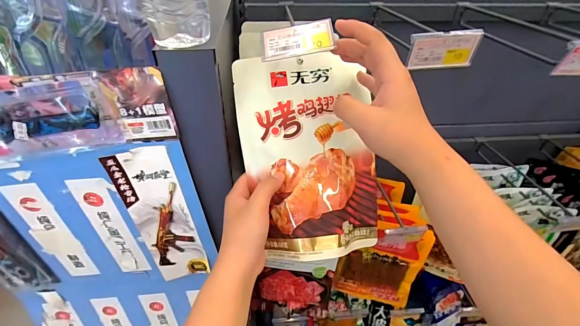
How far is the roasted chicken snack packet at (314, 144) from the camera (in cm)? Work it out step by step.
Endpoints: (299, 56), (315, 260)
Real span ≈ 24.8 cm
Span in the image = √((315 - 299)² + (260 - 56)²) = 205 px
Focal length ≈ 310 px
Depth = focal length · real span / span in the image = 310 · 24.8 / 205 = 37.5 cm
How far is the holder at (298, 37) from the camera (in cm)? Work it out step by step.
Endpoints: (263, 47), (334, 33)
Real span ≈ 7.7 cm
Span in the image = √((334 - 263)² + (47 - 33)²) = 72 px
Depth = focal length · real span / span in the image = 310 · 7.7 / 72 = 33.2 cm
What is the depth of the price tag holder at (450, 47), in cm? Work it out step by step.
Endpoints: (409, 52), (477, 47)
Real span ≈ 8.1 cm
Span in the image = √((477 - 409)² + (52 - 47)²) = 68 px
Depth = focal length · real span / span in the image = 310 · 8.1 / 68 = 36.9 cm
